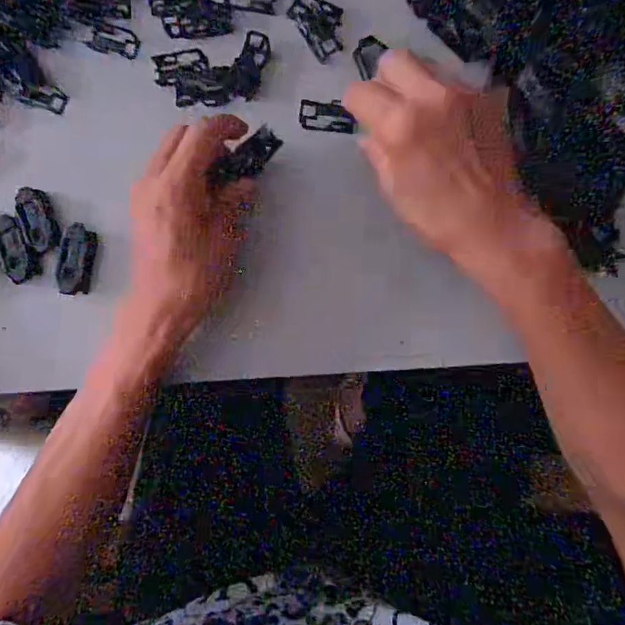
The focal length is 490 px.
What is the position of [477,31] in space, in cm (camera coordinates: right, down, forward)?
(11.5, -19.8, 34.3)

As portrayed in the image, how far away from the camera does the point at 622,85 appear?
33.9 centimetres

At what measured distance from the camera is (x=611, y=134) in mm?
345

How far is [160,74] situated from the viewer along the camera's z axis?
35.8cm

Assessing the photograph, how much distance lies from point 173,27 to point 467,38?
212mm

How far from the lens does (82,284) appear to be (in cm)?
35.0

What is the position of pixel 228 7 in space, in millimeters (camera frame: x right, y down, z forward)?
(-64, -229, 356)

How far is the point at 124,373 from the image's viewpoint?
0.975 feet

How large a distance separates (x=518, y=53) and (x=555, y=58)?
0.025m

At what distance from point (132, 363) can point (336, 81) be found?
244 millimetres

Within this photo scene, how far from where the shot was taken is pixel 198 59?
0.357m

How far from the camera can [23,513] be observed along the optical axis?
11.52 inches

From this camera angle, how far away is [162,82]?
359mm

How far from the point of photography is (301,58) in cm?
35.6

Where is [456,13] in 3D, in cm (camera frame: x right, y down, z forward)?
(10.2, -21.4, 34.8)

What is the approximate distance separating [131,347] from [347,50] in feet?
0.848

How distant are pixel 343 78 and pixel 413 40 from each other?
0.054 meters
